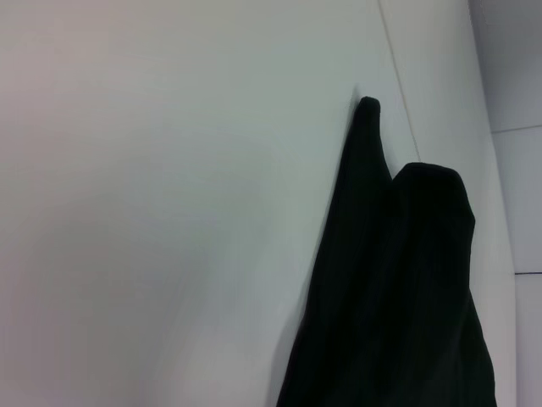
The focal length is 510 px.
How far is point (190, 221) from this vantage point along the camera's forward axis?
0.523 feet

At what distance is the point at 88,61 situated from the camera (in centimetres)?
12.9

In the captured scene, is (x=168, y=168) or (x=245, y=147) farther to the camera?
(x=245, y=147)

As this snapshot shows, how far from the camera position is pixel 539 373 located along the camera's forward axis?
3.422 feet

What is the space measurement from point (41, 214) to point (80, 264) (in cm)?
1.5

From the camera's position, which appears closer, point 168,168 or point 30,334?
point 30,334

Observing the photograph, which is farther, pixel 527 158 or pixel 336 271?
pixel 527 158

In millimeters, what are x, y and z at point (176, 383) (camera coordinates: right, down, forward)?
(-25, 51, 148)

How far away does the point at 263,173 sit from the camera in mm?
203

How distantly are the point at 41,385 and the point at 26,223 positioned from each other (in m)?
0.034

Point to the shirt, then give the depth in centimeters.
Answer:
(398,297), 28.5 centimeters

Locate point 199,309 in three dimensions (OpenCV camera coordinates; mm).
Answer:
(-20, 32, 160)

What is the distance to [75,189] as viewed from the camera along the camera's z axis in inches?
4.82

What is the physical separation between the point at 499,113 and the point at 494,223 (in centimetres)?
22.2

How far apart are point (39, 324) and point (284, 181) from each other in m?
0.127

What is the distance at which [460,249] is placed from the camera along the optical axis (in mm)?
302

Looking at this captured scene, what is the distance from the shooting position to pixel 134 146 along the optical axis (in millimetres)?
141

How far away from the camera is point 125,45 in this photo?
142 mm
